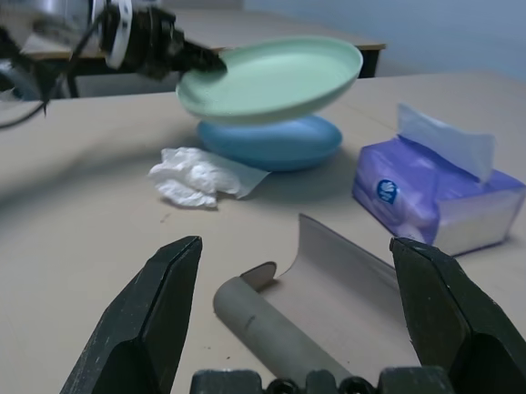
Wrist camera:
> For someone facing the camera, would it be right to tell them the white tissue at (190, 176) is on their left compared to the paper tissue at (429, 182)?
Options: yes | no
no
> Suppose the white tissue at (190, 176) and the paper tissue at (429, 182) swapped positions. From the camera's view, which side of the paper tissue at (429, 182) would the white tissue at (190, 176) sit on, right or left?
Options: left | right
right
